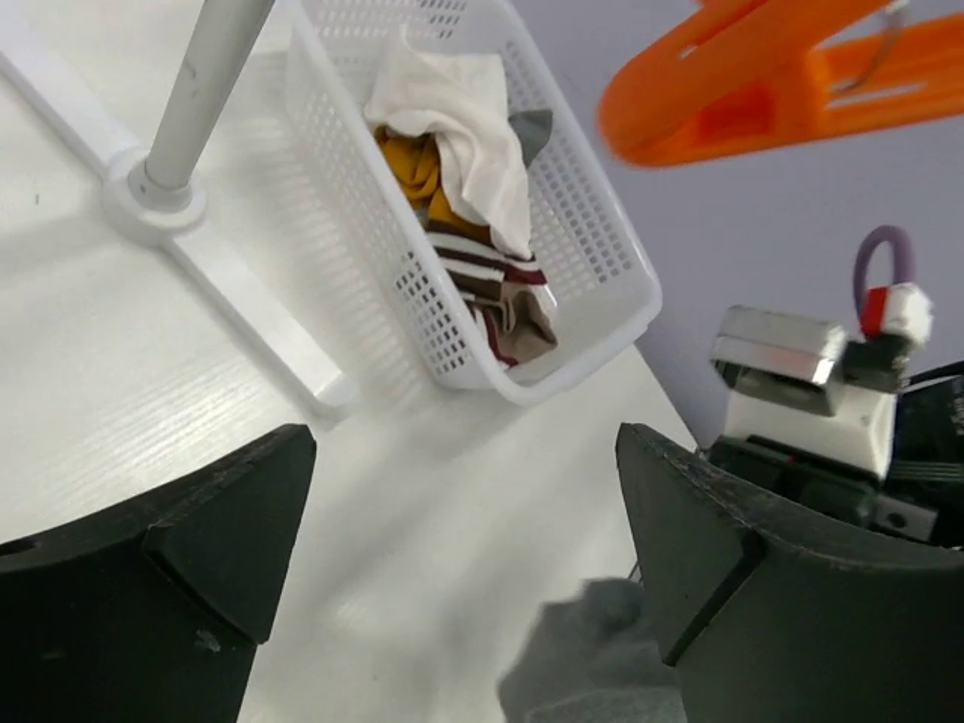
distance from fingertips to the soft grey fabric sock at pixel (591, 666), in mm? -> 131mm
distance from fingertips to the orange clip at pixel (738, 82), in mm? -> 97mm
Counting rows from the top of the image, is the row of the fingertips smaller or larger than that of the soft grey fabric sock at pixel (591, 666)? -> smaller
